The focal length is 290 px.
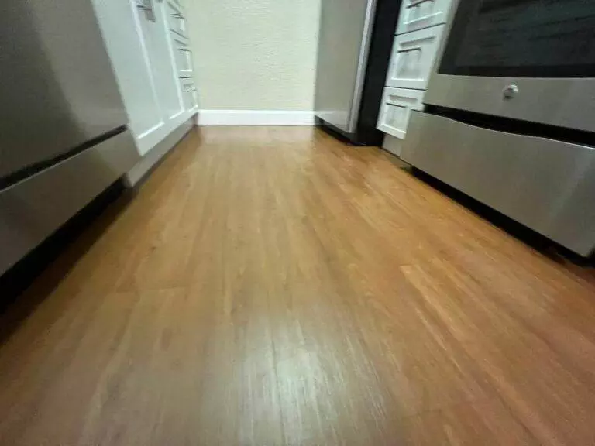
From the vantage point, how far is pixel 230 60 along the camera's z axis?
86.8 inches

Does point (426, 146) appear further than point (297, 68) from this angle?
No

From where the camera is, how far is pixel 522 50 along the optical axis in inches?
31.2

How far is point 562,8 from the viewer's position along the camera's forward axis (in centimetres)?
69

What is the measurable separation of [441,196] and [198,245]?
905 mm

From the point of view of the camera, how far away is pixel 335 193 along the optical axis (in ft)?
3.56

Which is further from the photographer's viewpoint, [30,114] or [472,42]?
[472,42]

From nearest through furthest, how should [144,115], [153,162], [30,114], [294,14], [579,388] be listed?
[579,388] → [30,114] → [144,115] → [153,162] → [294,14]

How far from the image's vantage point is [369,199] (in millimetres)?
1051

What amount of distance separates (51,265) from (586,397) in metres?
1.03

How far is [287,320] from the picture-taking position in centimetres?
53

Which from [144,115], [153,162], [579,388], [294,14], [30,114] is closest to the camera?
[579,388]

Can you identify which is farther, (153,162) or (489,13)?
(153,162)

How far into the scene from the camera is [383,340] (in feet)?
1.63

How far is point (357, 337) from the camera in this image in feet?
1.65

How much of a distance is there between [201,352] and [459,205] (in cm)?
97

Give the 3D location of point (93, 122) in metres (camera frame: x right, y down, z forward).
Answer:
(-0.52, -0.25, 0.72)

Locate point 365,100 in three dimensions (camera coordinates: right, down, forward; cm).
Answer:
(39, -71, 165)

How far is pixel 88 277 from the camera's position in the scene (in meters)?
0.62

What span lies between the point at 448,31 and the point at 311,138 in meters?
1.06

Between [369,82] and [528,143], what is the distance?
1053 millimetres

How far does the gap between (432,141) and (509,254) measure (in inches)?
21.9

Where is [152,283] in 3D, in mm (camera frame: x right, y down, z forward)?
(-309, 129, 607)
